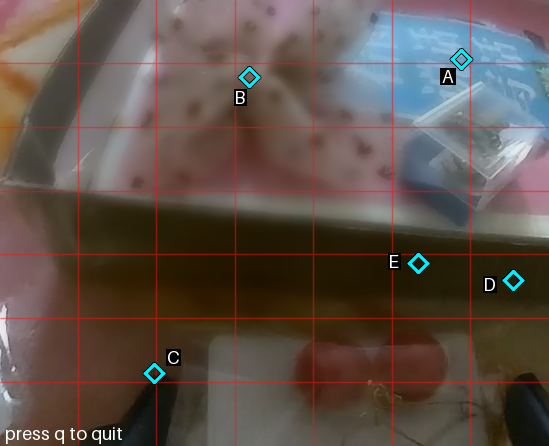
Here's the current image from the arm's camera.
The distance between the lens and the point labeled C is 11.6 cm.
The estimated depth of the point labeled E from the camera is 11.0 cm.
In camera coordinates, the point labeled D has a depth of 11.4 cm.
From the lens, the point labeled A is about 19.4 cm away.
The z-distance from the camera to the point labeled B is 14.3 cm.
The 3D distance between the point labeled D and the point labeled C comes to 9.8 cm.
